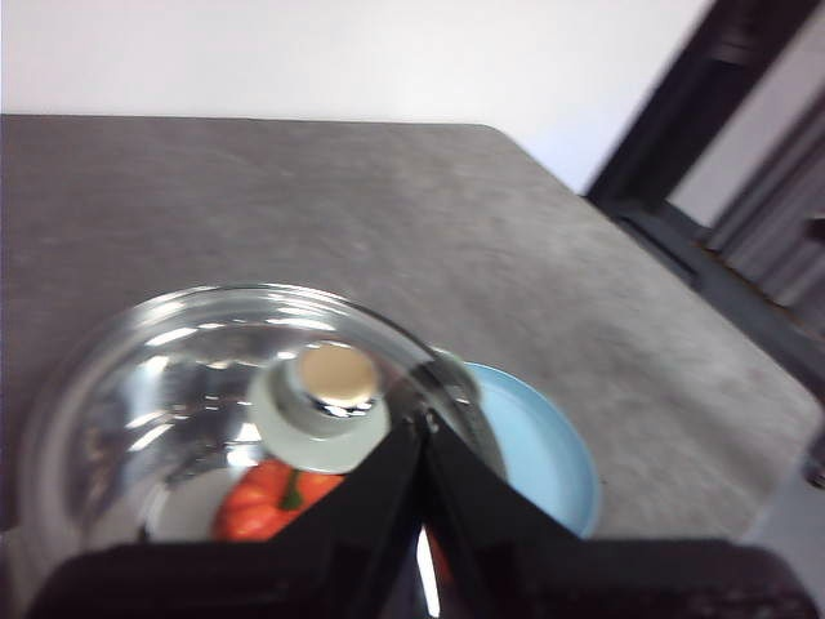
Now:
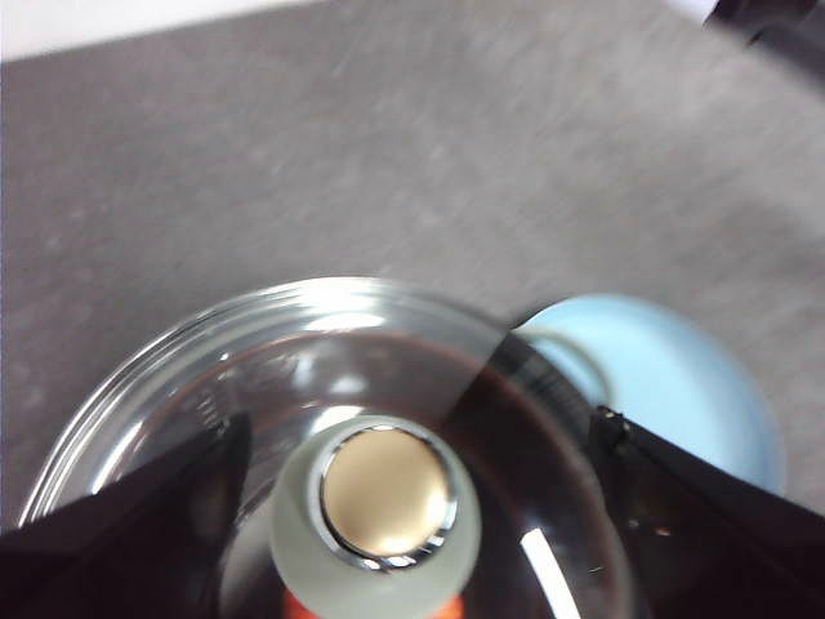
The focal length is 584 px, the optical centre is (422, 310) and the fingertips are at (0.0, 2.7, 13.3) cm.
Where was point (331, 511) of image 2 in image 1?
[300, 378]
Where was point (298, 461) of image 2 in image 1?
[271, 370]
